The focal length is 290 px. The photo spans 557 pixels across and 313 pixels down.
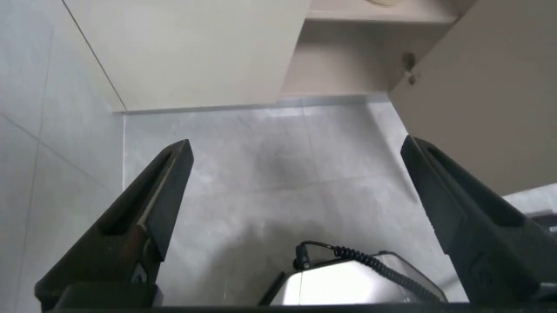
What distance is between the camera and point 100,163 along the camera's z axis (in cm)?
59.4

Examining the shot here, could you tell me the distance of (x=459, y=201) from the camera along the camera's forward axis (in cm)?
9.4

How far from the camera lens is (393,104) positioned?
90.2 centimetres

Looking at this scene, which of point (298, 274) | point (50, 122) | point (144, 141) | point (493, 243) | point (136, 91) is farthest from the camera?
point (144, 141)

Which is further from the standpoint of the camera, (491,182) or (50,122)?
(491,182)

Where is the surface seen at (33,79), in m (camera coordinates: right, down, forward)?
(-0.318, -0.104, 0.369)

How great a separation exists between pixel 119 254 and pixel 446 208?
0.105 metres

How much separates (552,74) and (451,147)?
0.827 feet

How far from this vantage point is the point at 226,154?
840mm

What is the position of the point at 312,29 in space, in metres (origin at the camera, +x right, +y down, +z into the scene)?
(0.113, -0.416, 0.902)

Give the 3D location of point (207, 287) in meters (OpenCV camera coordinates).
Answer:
(-0.172, 0.320, 0.705)

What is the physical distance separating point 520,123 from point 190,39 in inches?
27.37

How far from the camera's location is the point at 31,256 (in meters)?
0.348

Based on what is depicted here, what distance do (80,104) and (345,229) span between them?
71.5 cm

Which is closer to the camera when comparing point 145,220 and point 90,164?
point 145,220

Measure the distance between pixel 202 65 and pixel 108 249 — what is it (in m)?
0.574

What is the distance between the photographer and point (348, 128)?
97.0 centimetres

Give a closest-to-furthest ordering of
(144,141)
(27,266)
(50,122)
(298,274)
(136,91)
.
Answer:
(27,266), (50,122), (298,274), (136,91), (144,141)

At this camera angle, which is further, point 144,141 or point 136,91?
point 144,141

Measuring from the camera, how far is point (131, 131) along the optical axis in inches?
30.76

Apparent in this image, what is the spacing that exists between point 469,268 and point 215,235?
0.722m

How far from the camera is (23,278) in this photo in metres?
0.332

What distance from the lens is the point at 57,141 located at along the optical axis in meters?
0.423
